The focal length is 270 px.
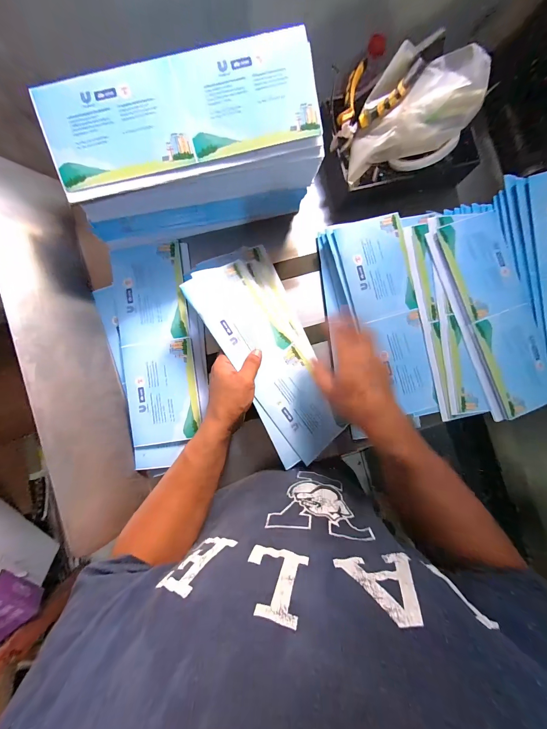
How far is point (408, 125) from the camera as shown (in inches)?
15.45

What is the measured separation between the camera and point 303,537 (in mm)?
257

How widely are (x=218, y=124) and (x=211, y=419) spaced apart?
345 millimetres

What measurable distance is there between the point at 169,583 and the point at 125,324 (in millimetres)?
343

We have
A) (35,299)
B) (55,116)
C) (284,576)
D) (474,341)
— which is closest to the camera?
(284,576)

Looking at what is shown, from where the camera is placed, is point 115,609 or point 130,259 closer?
point 115,609

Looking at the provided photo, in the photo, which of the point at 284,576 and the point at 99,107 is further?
the point at 99,107

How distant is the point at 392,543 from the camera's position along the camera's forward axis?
0.253m

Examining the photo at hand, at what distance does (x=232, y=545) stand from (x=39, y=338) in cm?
35.8

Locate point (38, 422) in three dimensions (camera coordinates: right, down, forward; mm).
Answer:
(-291, 73, 333)

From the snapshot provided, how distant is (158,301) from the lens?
42.1cm

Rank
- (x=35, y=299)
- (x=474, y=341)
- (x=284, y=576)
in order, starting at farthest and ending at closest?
(x=474, y=341) > (x=35, y=299) > (x=284, y=576)

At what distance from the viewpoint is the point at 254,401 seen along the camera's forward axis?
0.387 metres

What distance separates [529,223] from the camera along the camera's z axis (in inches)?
16.98

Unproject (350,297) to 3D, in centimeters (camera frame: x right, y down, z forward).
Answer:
(12.0, -10.3, 43.1)

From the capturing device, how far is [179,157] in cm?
32.5

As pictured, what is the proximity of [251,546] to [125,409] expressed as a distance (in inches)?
11.48

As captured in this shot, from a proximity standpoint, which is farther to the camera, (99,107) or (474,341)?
(474,341)

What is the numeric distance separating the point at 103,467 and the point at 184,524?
0.506 feet

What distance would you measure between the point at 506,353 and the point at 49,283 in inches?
26.99

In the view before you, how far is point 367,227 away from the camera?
43.6 centimetres

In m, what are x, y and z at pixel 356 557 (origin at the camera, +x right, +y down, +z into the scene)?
(0.070, 0.165, 0.231)

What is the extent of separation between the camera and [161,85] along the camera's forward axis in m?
0.311
